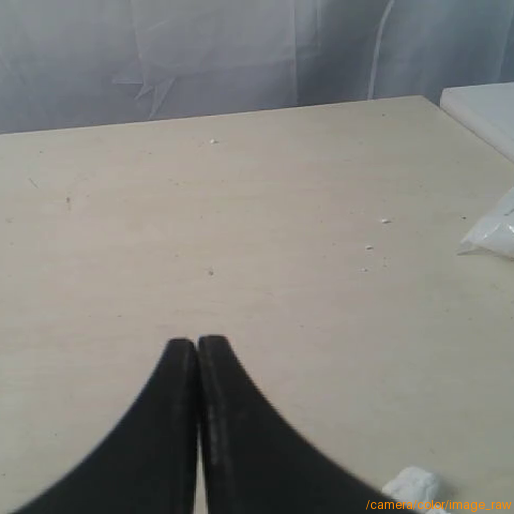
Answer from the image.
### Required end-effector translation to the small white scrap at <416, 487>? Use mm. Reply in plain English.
Expressed in the hand's own frame, the displacement to the small white scrap at <416, 487> is 106 mm to the right, 128 mm down and 94 mm forward.

